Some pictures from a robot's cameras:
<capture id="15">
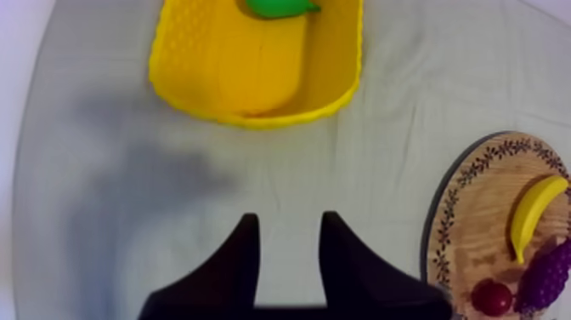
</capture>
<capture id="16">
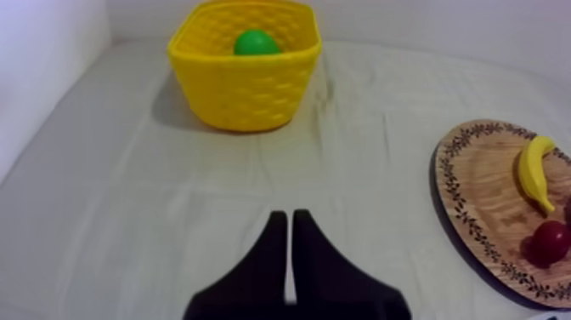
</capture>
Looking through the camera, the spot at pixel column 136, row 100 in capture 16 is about 0.497 m away.
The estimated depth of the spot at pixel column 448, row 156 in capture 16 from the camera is 0.409 m.
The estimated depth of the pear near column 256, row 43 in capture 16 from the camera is 0.491 m.
